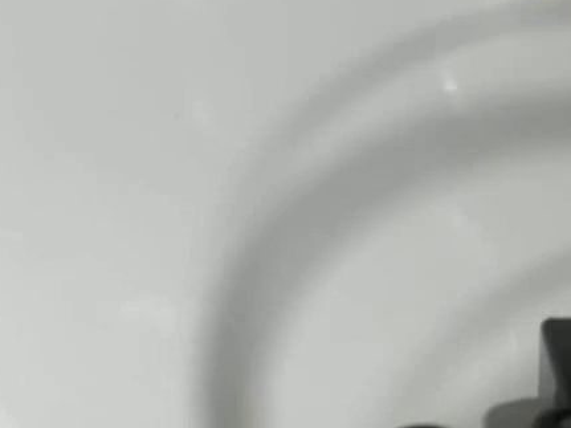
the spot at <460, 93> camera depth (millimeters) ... 182
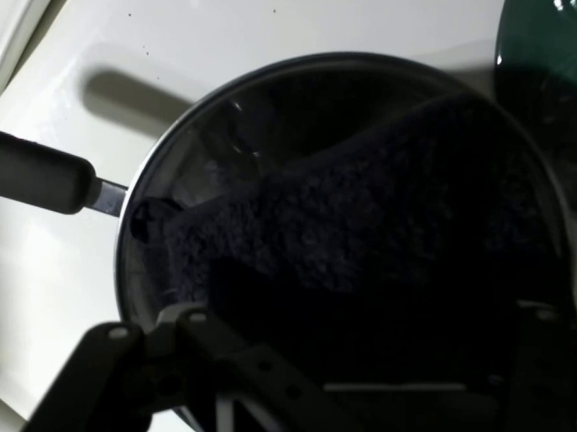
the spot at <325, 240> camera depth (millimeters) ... 148
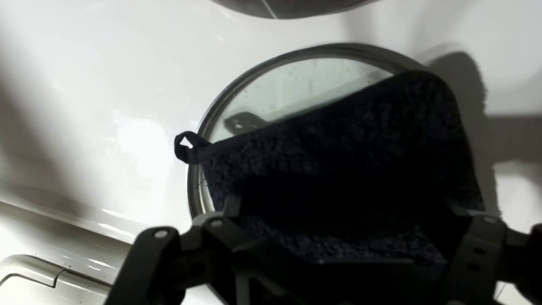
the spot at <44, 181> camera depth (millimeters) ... 251
